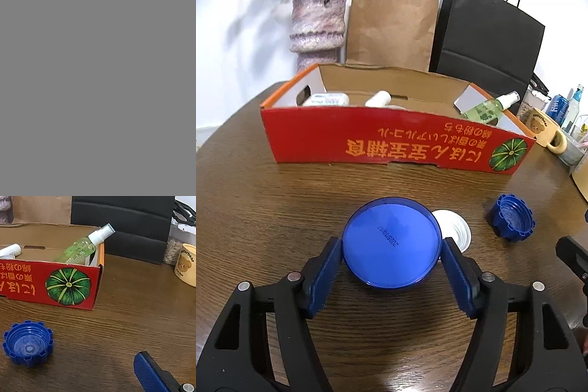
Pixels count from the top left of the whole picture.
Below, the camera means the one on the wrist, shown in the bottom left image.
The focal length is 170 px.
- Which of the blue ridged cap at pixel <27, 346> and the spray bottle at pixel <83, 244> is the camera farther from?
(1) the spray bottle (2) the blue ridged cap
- (1)
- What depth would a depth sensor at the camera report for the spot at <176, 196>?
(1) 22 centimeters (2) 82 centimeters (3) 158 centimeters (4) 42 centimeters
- (4)
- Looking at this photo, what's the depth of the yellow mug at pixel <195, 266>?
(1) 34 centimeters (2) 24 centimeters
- (1)
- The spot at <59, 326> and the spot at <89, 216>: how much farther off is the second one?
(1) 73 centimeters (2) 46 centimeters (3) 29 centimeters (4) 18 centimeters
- (4)
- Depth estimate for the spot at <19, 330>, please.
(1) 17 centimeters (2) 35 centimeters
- (1)
